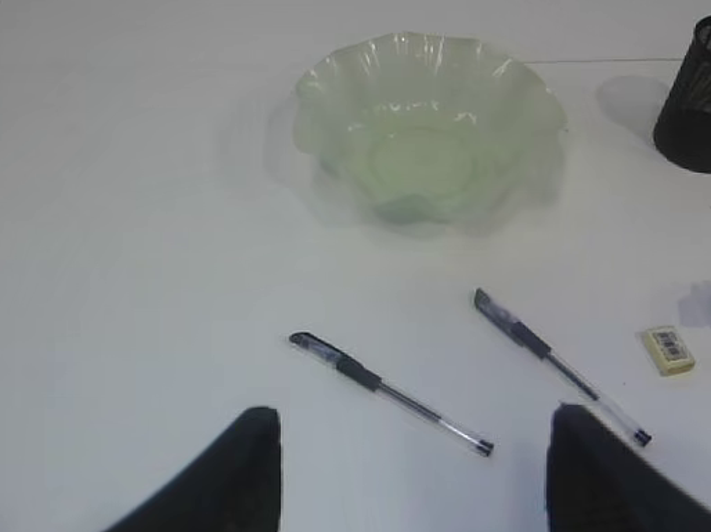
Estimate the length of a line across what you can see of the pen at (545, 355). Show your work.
Real size ≈ 14.7 cm
Opposite edges: (474, 295), (647, 441)
Apparent size = √((647 − 474)² + (441 − 295)²) = 226 px
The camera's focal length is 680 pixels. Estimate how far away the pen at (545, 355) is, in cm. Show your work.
Distance = focal length × real size ÷ apparent size = 680 × 14.7 ÷ 226 = 44.2 cm
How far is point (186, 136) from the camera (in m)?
0.580
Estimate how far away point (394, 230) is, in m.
0.528
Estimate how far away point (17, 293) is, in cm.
47.0
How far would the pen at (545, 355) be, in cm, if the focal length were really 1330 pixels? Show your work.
Distance = focal length × real size ÷ apparent size = 1330 × 14.7 ÷ 226 = 86.5 cm
